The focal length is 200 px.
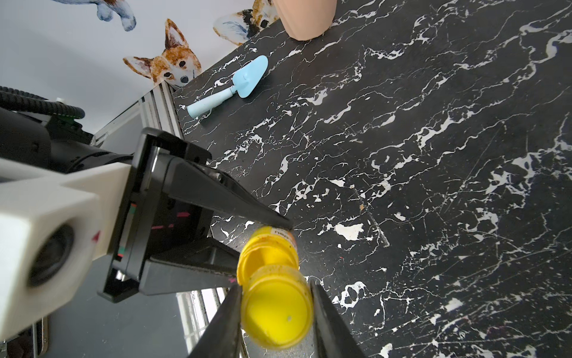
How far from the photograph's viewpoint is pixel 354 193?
0.317 metres

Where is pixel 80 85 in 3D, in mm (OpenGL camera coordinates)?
(-452, 205, -458)

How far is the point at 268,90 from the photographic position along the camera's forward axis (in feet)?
1.375

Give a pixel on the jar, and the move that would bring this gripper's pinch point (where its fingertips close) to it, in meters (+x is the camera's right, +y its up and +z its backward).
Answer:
(273,248), offset (-0.003, 0.017, -0.012)

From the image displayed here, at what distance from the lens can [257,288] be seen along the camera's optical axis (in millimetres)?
89

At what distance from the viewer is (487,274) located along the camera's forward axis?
24.7 centimetres

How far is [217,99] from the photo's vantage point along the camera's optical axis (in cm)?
43.3

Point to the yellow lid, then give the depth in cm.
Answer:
(276, 312), 8.9 cm

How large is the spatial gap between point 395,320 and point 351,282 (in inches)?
2.55

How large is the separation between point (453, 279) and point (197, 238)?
313mm

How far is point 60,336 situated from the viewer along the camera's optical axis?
0.409m

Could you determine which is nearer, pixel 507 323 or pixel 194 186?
pixel 194 186

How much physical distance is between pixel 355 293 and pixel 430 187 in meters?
0.177

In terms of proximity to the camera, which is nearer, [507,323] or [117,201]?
[117,201]

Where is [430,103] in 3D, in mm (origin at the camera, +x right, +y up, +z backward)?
(241, 114, -315)

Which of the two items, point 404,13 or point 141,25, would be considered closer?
point 404,13

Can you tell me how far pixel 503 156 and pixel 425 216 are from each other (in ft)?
0.415

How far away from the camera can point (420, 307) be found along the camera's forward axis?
0.846 feet

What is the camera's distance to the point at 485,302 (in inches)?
9.50
